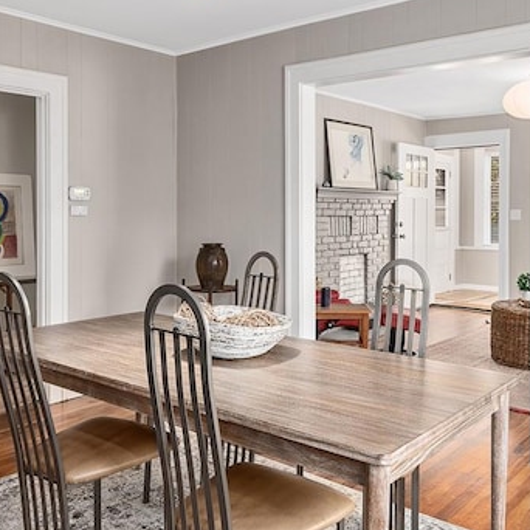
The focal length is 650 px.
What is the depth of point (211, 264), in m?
4.355
